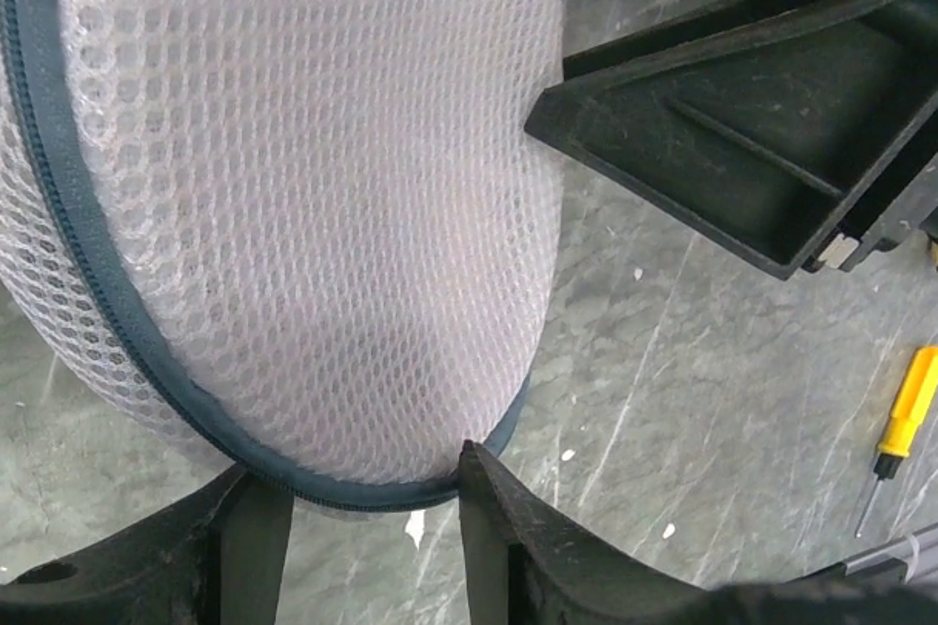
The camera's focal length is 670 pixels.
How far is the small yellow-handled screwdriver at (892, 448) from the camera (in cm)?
48.0
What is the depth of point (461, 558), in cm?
31.3
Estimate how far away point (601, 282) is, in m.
0.311
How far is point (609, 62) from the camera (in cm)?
20.8
